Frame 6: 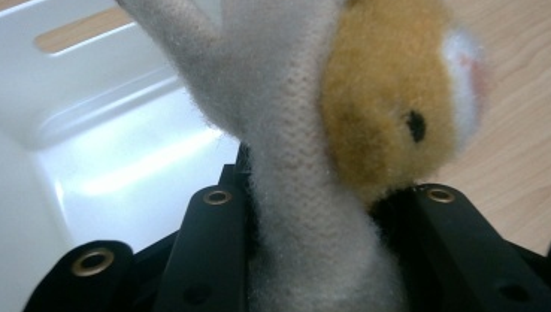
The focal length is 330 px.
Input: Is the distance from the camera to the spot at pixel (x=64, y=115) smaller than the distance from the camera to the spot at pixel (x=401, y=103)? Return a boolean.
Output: False
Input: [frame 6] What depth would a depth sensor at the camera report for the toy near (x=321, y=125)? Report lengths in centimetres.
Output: About 7.2 cm
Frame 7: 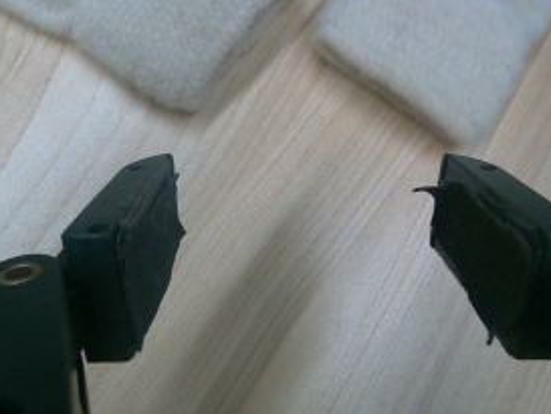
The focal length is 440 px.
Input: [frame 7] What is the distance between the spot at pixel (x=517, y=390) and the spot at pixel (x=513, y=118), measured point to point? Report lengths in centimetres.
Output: About 10.2 cm
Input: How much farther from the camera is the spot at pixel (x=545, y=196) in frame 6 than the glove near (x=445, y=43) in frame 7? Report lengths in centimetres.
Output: 12.2 cm
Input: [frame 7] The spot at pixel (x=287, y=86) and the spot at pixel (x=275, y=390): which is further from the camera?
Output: The spot at pixel (x=287, y=86)
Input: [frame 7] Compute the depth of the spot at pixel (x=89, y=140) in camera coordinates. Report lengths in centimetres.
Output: About 14.8 cm
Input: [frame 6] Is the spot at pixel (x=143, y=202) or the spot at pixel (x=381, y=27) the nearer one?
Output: The spot at pixel (x=381, y=27)
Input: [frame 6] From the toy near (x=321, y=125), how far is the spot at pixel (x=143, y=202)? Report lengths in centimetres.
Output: About 22.3 cm
